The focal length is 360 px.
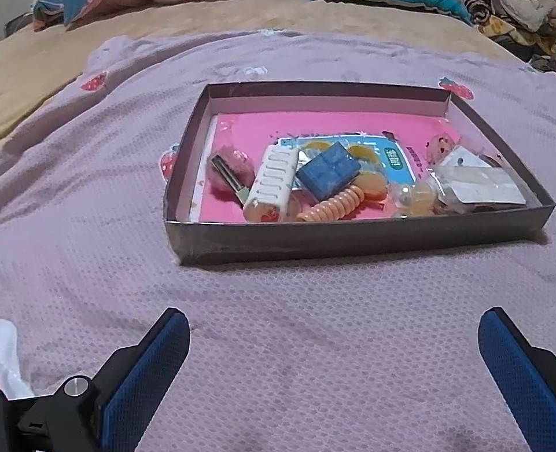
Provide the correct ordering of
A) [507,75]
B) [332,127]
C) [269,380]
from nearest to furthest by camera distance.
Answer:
[269,380]
[332,127]
[507,75]

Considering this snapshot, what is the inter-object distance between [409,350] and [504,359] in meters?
0.116

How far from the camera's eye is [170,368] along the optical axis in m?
0.101

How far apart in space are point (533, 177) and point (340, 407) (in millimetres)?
257

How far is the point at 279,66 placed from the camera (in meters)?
0.501

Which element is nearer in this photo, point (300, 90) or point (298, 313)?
point (298, 313)

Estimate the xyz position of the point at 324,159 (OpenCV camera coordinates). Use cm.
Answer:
(3.6, -5.1, 27.0)

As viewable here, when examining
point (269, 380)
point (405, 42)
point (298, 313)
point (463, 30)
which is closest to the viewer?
point (269, 380)

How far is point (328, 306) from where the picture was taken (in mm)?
218

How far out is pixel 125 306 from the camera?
21.4 centimetres

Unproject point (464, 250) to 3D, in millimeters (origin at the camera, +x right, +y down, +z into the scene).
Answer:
(140, 19, 243)

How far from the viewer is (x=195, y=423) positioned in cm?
16.5

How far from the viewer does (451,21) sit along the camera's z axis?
980mm

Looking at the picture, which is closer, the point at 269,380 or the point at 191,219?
the point at 269,380

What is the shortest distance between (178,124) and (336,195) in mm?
208

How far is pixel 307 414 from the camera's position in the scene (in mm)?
168

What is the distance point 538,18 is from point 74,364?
202.4 cm

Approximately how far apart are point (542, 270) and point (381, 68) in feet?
1.368

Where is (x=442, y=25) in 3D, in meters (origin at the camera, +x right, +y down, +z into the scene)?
(0.487, -0.621, 0.886)

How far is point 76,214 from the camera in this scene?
0.914ft

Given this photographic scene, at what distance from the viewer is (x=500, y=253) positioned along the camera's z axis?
239mm

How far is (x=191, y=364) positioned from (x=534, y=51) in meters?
2.022
